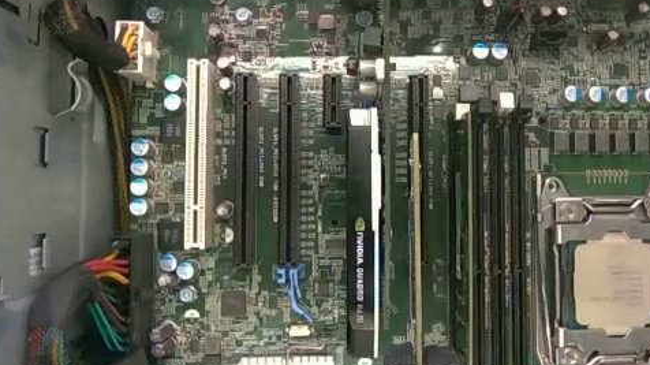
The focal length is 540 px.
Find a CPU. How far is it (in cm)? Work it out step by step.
Location: (617, 283)
Edges: (617, 234), (617, 334)
Apparent size = 334 - 234 = 100 px
Physical size ~ 4.8 cm
Distance = focal length * physical size / apparent size = 540 * 4.8 / 100 = 25.9 cm
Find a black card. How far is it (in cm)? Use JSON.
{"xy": [365, 237], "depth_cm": 19.0}
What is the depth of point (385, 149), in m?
0.191
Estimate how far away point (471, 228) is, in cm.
25.9
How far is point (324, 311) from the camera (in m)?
0.255
